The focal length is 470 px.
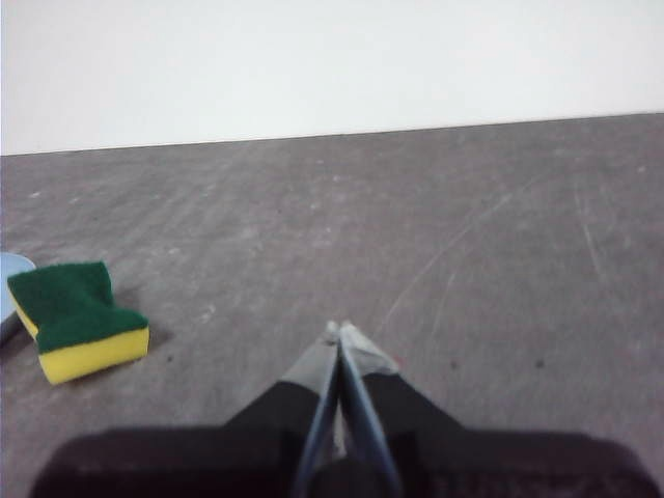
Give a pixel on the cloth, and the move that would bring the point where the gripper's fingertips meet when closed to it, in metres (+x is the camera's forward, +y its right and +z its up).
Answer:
(76, 319), offset (0.187, -0.180, -0.023)

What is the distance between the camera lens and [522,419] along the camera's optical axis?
0.260m

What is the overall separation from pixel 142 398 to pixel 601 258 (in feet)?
1.179

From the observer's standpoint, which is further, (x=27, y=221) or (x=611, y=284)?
(x=27, y=221)

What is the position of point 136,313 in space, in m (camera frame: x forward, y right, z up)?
(0.335, -0.146, -0.047)

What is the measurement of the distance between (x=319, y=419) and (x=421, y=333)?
246 mm

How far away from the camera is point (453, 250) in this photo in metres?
0.417

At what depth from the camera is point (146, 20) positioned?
0.702 metres

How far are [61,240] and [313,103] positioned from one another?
412mm

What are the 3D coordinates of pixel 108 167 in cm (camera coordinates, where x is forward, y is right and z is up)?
(71.6, -35.3, 12.2)

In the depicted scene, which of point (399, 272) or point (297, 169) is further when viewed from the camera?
point (297, 169)

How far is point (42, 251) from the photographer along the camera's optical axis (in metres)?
0.494

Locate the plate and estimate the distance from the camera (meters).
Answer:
(4, 265), 0.433 meters

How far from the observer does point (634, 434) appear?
9.62 inches

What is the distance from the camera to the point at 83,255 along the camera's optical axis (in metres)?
0.477

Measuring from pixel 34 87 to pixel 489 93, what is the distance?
2.383 ft

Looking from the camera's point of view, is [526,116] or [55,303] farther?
[526,116]

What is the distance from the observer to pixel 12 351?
0.355 metres

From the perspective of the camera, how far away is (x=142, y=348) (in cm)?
33.1
